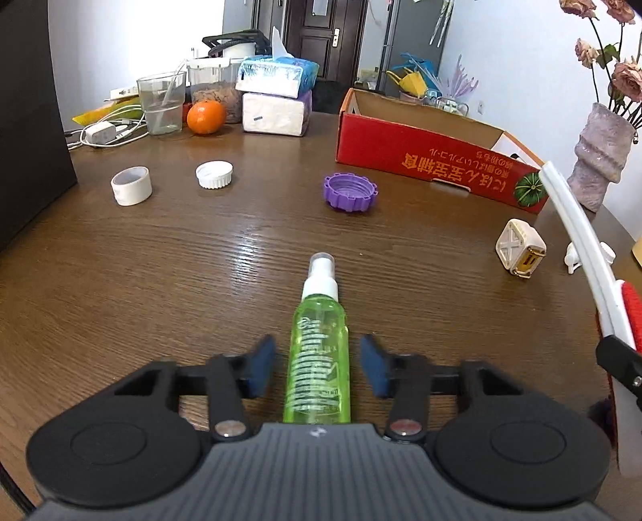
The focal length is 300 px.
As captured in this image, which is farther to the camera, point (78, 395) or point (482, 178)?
point (482, 178)

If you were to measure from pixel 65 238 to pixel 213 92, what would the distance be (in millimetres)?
354

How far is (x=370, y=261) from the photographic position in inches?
9.61

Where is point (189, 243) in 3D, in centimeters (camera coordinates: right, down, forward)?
(-10.9, -2.0, 23.5)

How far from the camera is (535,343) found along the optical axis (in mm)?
194

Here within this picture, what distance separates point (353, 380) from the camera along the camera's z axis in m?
0.165

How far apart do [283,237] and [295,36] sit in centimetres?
476.4

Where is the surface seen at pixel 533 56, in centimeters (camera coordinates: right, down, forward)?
(104.3, -103.2, 89.8)

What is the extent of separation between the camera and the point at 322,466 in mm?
48

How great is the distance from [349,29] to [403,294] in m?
4.756

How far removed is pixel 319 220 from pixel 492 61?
1.945 m

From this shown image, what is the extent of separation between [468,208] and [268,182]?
245mm

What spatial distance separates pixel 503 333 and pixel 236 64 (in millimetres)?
513

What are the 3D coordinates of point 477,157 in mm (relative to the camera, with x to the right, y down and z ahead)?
(204, -143, 332)

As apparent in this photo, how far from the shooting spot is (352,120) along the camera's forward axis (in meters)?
0.331

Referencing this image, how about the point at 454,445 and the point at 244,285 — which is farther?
the point at 244,285

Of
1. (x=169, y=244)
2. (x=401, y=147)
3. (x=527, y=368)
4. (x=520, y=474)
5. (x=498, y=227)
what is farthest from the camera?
(x=401, y=147)

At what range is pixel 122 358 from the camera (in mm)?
152

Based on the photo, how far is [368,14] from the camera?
3.139m

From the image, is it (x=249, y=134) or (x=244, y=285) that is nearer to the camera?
(x=244, y=285)

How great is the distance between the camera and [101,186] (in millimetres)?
296

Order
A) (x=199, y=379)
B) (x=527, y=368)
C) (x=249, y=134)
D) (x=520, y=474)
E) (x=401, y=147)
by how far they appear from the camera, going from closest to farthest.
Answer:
(x=520, y=474) < (x=199, y=379) < (x=527, y=368) < (x=401, y=147) < (x=249, y=134)

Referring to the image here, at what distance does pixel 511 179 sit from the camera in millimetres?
342
